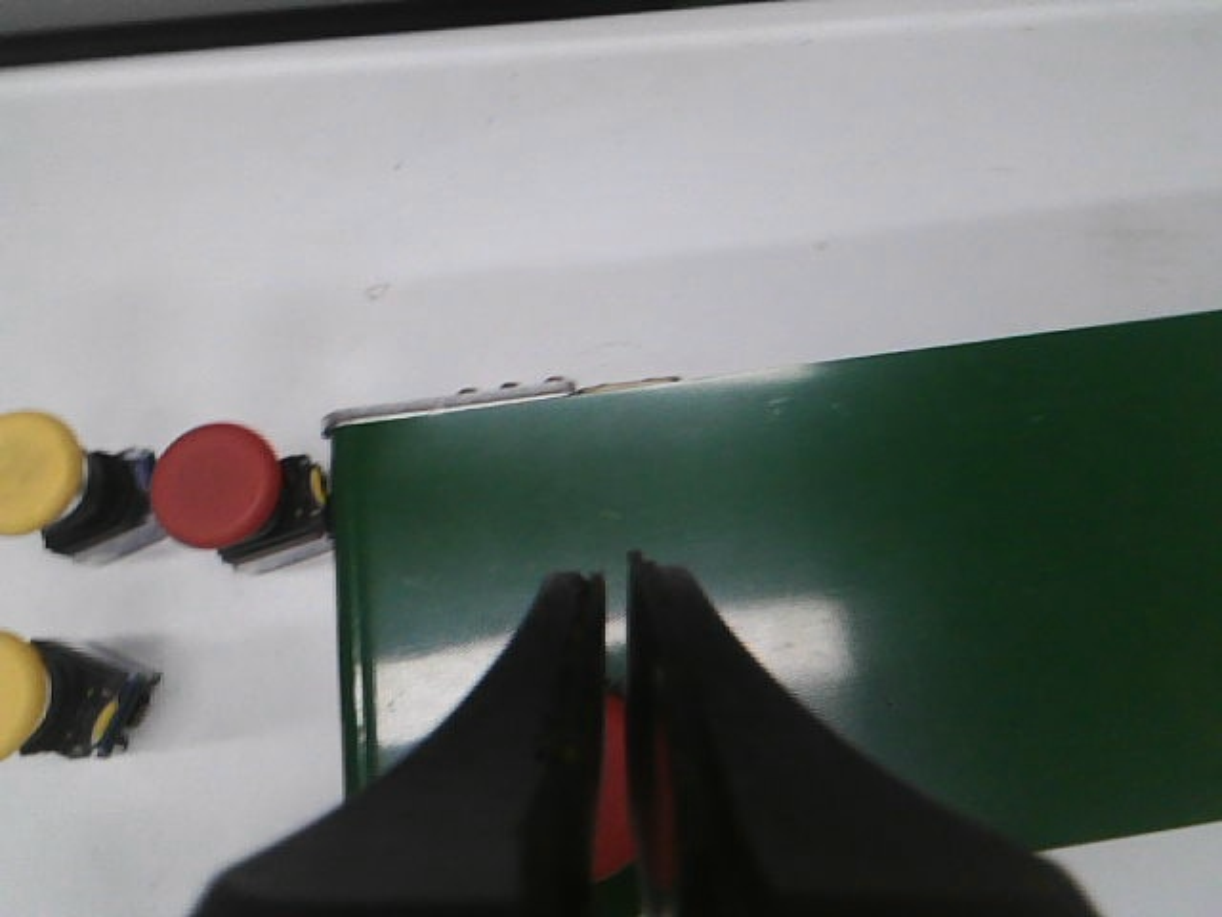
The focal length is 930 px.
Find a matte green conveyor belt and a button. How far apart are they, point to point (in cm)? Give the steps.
Matte green conveyor belt: pixel (961, 543), depth ≈ 28.1 cm
Button: pixel (218, 478), depth ≈ 28.0 cm
Difference across the image ≈ 22.2 cm
Depth difference = 28.1 - 28.0 = 0.1 cm
Total distance = sqrt(difference across the image^2 + depth difference^2) = sqrt(22.2^2 + 0.1^2) = 22.2 cm
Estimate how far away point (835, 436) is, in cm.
29.0
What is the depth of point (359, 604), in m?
0.276
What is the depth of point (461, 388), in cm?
36.4
